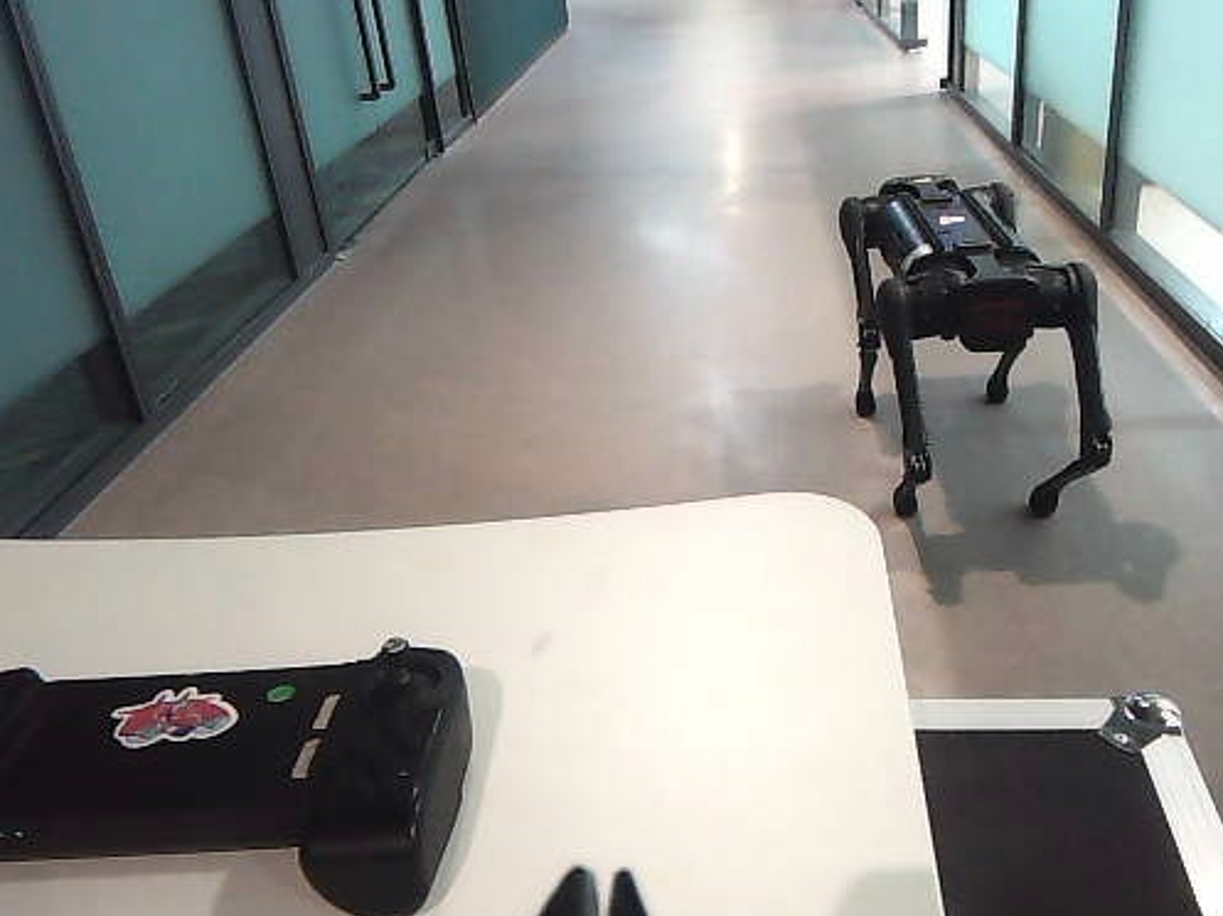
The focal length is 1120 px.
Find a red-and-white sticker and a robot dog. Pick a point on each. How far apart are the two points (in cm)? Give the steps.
Red-and-white sticker: at (183, 712), depth ≈ 43.4 cm
Robot dog: at (965, 281), depth ≈ 161.4 cm
Offset across the image ≈ 67.3 cm
Depth offset = 161.4 - 43.4 = 118.0 cm
Distance = sqrt(offset across the image^2 + depth offset^2) = sqrt(67.3^2 + 118.0^2) = 135.8 cm
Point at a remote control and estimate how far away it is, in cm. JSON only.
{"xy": [335, 762], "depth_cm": 38.8}
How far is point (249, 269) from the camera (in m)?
2.92
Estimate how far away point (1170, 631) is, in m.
1.56
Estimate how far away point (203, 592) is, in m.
0.56
